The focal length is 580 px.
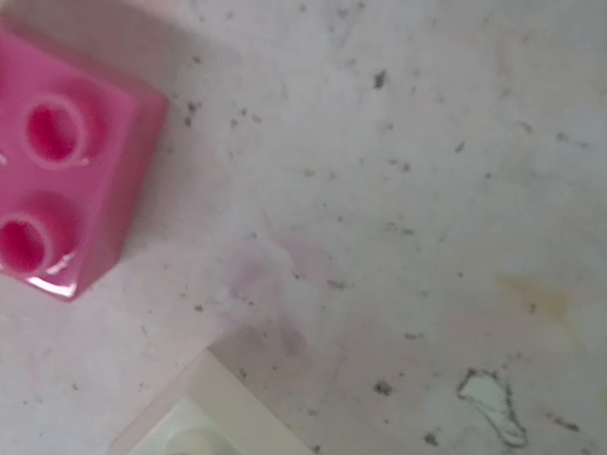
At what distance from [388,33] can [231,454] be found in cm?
6.9

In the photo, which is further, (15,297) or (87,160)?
(15,297)

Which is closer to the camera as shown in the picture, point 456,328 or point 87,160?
point 87,160

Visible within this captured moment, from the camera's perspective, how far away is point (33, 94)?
0.083 metres

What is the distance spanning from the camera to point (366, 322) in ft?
0.352

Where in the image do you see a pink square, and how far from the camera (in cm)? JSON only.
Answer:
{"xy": [19, 147], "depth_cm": 8.4}

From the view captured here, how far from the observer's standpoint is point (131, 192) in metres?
0.098

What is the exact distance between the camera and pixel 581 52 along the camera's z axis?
0.320ft

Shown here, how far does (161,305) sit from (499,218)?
6.3 centimetres

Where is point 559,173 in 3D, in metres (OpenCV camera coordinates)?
(0.043, -0.008, 0.101)

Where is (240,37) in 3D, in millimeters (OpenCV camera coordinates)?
(-10, -28, 99)

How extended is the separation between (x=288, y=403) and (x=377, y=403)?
0.68 inches

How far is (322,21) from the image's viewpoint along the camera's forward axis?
0.098m

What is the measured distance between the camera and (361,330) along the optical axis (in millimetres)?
107

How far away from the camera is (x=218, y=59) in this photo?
100 mm

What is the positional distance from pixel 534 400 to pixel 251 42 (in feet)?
0.260

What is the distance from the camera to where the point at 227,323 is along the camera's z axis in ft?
0.356
